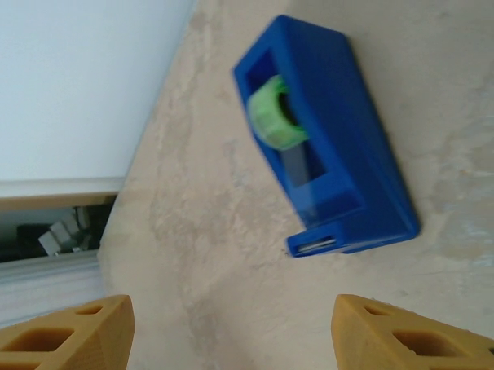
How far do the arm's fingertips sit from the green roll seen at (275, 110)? around 128 millimetres
